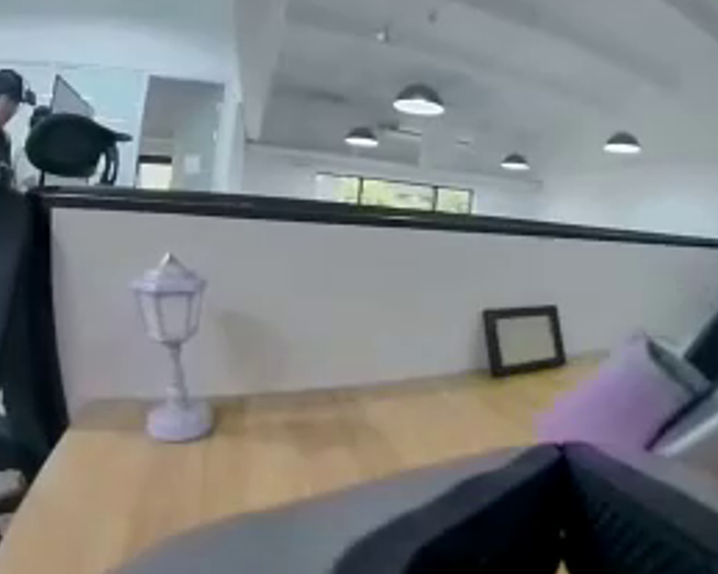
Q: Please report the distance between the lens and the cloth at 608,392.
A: 5.9 inches
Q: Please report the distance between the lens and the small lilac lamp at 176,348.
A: 19.5 inches
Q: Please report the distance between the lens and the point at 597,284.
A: 28.8 inches
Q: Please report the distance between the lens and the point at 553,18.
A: 148.7 inches
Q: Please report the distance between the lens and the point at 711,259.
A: 32.6 inches
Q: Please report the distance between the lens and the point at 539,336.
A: 27.1 inches
